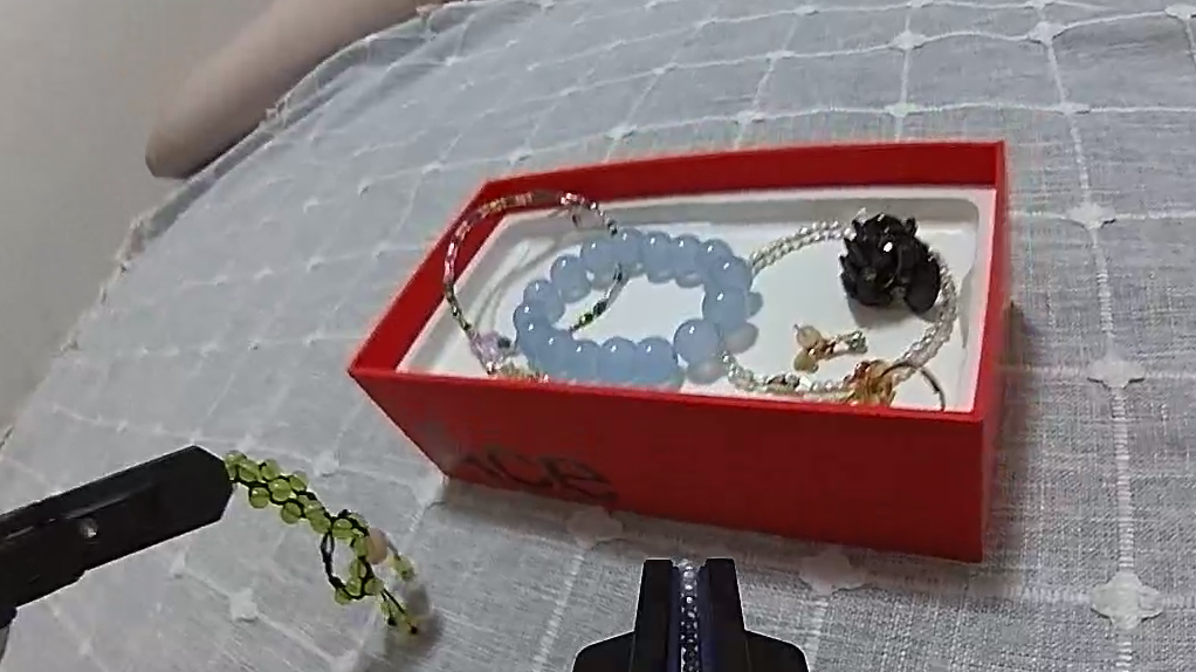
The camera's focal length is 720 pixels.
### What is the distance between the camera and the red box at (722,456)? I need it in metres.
0.161 m.

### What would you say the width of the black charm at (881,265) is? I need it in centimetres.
2.5 cm.

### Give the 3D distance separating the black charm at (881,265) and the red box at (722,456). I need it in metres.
0.059 m.

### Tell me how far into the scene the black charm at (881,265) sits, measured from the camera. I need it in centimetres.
16.7 cm.

